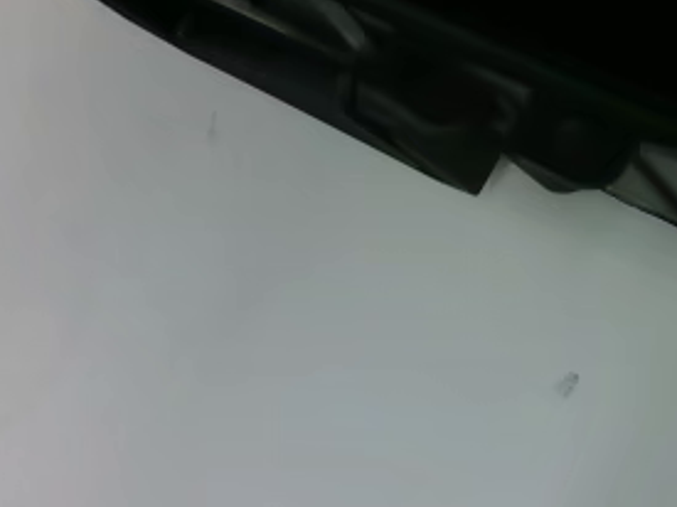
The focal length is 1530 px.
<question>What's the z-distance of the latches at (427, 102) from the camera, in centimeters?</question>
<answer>26.6 cm, roughly.</answer>
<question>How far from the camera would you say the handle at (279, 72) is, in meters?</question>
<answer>The depth is 0.355 m.</answer>
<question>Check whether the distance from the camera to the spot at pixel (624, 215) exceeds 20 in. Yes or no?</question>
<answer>No.</answer>
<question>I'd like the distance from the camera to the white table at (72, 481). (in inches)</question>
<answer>Close to 14.4 in.</answer>
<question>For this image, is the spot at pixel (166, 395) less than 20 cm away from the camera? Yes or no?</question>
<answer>No.</answer>
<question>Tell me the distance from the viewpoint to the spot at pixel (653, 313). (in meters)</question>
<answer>Estimated at 0.318 m.</answer>
